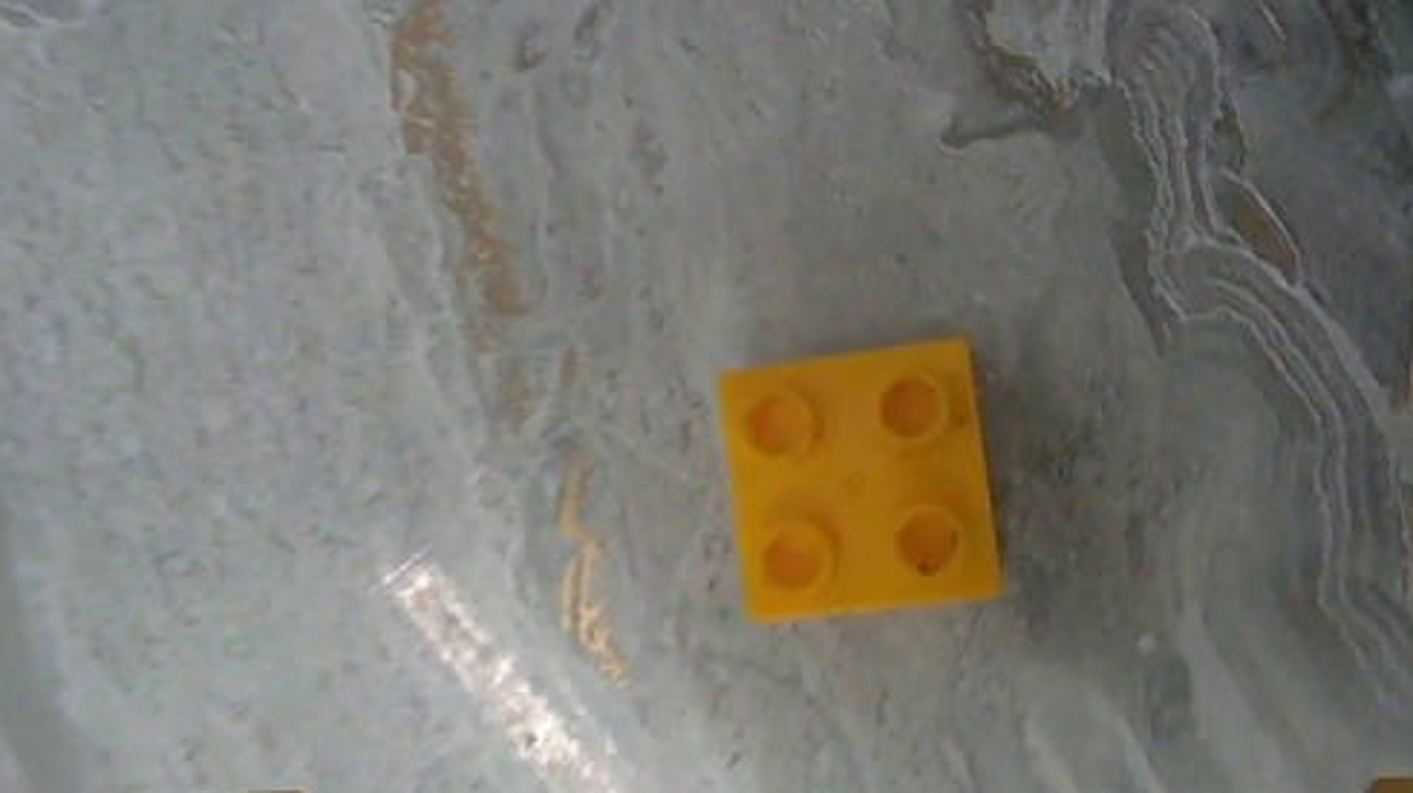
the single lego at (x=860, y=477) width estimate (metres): 0.031
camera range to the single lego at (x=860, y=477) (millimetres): 137
